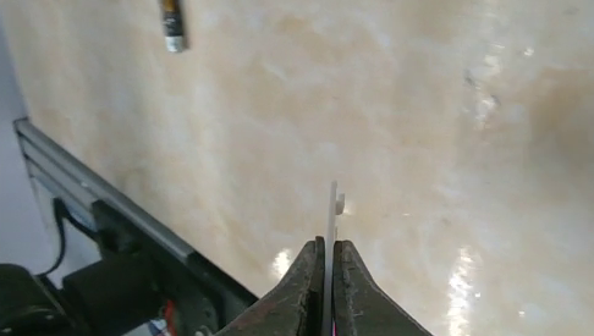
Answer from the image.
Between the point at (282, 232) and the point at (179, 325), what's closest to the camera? the point at (282, 232)
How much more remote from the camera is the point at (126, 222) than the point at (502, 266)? 0.267 m
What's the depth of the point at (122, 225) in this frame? 0.458 m
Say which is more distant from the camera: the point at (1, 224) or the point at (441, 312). the point at (1, 224)
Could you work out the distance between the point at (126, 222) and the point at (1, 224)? 0.306 m
